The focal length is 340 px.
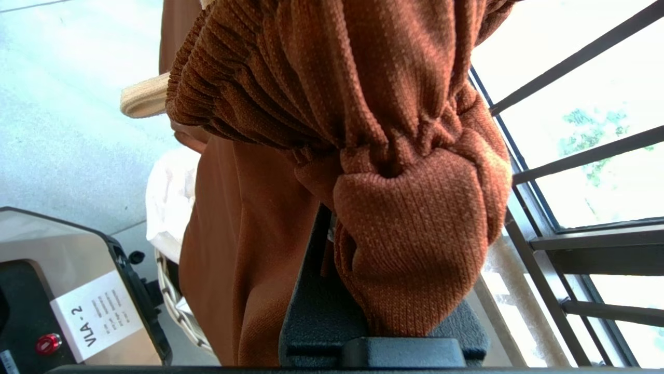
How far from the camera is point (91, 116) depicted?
0.83m

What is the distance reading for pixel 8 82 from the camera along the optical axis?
814 mm

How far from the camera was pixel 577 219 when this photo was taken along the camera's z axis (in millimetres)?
619

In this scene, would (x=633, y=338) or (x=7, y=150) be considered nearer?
(x=633, y=338)

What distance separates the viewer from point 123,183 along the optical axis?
31.73 inches

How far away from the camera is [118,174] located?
808 millimetres

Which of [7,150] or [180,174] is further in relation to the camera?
[7,150]

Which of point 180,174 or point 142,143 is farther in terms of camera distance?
point 142,143

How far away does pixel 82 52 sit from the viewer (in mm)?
869

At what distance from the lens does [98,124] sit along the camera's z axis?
0.83 meters

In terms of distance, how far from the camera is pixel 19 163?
0.77 metres

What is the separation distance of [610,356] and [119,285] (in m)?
0.84

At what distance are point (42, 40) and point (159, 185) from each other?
28.60 inches

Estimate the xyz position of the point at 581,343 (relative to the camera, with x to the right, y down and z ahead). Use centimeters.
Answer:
(44.8, 28.0, 60.0)

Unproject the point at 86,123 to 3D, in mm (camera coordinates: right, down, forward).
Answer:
(-618, -162, 826)

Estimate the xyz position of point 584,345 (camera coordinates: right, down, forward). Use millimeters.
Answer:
(453, 284, 601)

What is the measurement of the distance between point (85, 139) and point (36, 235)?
36.7cm

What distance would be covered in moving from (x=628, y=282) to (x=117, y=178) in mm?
1075

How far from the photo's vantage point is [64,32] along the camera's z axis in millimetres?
876

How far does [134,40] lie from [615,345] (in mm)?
1277

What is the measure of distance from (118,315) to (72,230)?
16.2 cm
